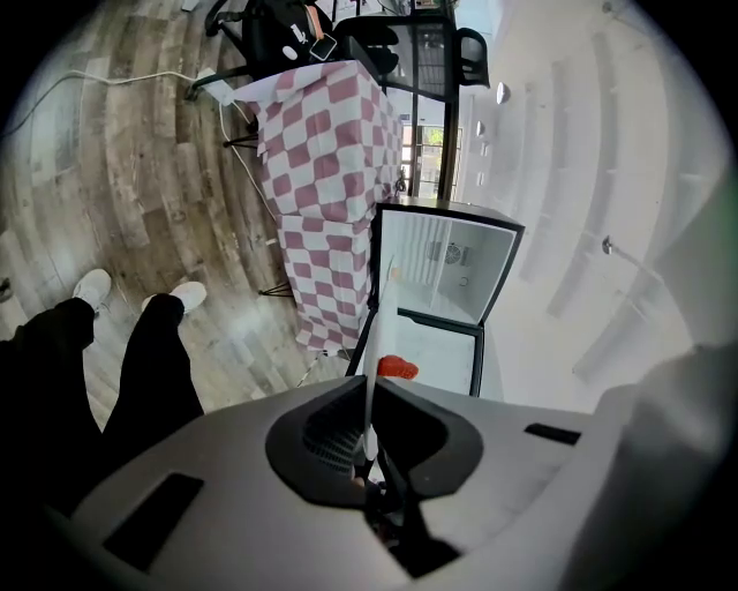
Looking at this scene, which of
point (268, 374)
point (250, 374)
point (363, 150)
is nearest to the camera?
point (363, 150)

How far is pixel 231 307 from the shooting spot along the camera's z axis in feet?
2.858

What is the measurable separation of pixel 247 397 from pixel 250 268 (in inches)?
38.33

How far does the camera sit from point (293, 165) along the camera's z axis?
0.446 meters

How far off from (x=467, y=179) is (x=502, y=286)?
718 mm

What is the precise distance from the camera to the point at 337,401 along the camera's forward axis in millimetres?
79

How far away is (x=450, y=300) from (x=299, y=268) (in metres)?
0.668

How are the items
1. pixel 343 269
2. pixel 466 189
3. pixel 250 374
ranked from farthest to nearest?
pixel 250 374 > pixel 466 189 > pixel 343 269

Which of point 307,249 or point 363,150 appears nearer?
point 363,150

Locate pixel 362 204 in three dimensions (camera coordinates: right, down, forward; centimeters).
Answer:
(-2.1, -26.7, 48.4)

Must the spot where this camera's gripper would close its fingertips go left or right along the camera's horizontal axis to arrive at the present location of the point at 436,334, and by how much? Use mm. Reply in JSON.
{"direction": "right", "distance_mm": 245}

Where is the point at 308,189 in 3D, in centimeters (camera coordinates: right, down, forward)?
(-18.9, -32.4, 47.6)

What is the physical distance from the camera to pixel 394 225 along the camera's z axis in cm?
67.5

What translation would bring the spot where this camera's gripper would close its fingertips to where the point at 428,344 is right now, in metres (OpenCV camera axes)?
(0.208, 0.131, 0.499)

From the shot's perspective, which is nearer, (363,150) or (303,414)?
(303,414)

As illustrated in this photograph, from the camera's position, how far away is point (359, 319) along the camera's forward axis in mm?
707

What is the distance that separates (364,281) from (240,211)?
2.691 feet

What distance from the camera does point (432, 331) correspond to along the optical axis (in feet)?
2.081

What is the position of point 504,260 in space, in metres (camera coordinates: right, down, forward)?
(0.438, -0.111, 0.479)

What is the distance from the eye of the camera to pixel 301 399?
0.074 metres

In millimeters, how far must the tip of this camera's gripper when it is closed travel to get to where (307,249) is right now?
581

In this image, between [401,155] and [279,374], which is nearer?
[401,155]

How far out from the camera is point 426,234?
721 millimetres

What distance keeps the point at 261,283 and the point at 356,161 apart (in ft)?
3.273

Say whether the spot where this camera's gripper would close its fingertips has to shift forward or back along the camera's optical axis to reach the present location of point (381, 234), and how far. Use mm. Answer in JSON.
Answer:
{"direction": "forward", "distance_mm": 473}

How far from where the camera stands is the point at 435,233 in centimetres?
70.5

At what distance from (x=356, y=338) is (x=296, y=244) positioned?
47.8 centimetres
